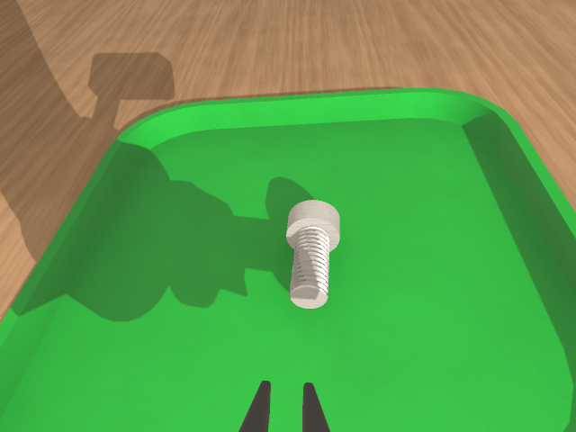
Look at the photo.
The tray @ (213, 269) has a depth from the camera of 211 millimetres.
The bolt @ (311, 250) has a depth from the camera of 188 millimetres.
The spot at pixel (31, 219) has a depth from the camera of 259 millimetres.
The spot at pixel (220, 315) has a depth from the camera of 191 millimetres.
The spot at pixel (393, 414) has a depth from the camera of 153 millimetres.
